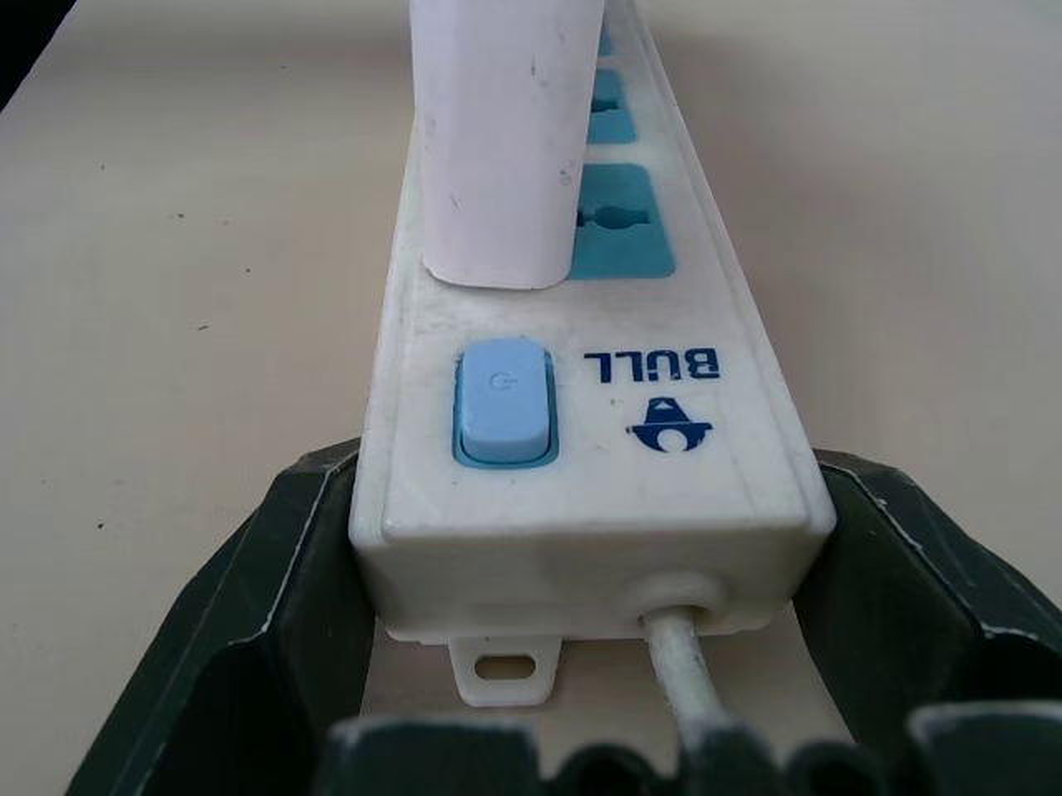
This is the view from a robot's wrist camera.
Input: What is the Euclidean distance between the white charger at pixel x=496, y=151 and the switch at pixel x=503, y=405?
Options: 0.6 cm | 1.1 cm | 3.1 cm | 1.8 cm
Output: 3.1 cm
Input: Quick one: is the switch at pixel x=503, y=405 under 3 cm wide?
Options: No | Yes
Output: Yes
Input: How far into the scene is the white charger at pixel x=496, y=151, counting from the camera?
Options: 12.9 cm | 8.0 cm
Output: 8.0 cm
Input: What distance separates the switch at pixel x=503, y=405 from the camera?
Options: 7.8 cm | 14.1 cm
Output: 7.8 cm
